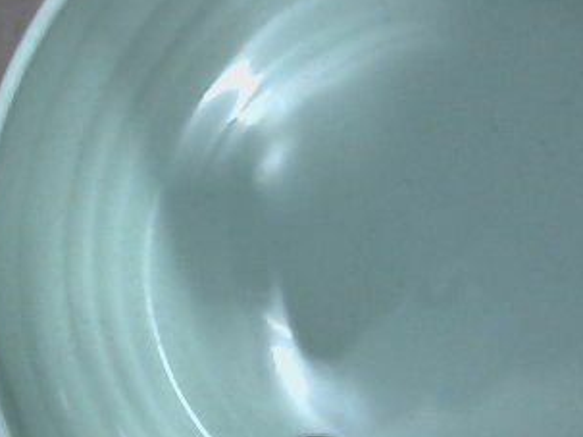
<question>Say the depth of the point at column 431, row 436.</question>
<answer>193 mm</answer>
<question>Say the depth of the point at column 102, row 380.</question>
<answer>184 mm</answer>
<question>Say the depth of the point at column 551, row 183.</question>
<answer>176 mm</answer>
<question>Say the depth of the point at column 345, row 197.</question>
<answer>177 mm</answer>
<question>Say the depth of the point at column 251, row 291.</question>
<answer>184 mm</answer>
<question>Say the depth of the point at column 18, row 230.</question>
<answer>165 mm</answer>
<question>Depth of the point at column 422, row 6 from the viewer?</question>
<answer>165 mm</answer>
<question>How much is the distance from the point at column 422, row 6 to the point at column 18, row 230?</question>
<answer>86 mm</answer>
